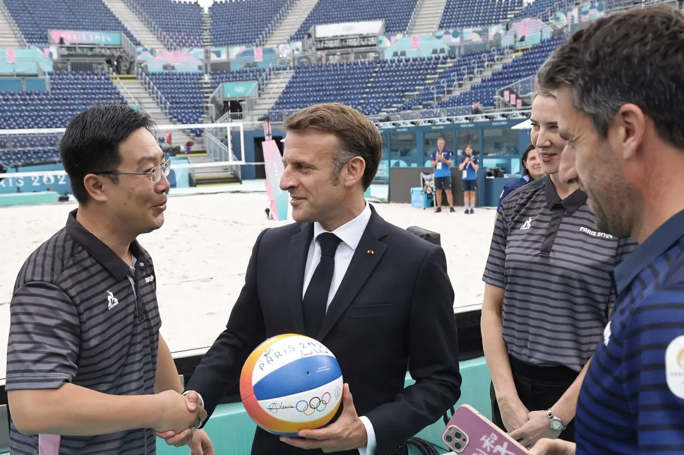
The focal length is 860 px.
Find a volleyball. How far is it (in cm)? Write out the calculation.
Position in the image: (291, 384)
Edges: (239, 394), (342, 375)
Span in pixels = sqrt((342 - 239)^2 + (394 - 375)^2) = 105 px
Actual span: about 18.5 cm
Depth = focal length * actual span / span in pixels = 860 * 18.5 / 105 = 151.5 cm
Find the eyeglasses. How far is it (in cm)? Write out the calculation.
Position in the image: (150, 173)
Edges: (99, 174), (169, 170)
Span in pixels = sqrt((169 - 99)^2 + (174 - 170)^2) = 70 px
Actual span: about 14.2 cm
Depth = focal length * actual span / span in pixels = 860 * 14.2 / 70 = 174.5 cm
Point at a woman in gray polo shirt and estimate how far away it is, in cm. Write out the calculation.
Position in the image: (546, 293)
Edges: (531, 443), (552, 95)
Span in pixels = sqrt((552 - 531)^2 + (443 - 95)^2) = 349 px
Actual span: about 79.0 cm
Depth = focal length * actual span / span in pixels = 860 * 79.0 / 349 = 194.7 cm
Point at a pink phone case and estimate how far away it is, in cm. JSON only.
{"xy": [493, 452], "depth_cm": 135.9}
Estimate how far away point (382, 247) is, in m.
1.678
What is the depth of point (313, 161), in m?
1.689
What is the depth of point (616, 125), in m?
1.119
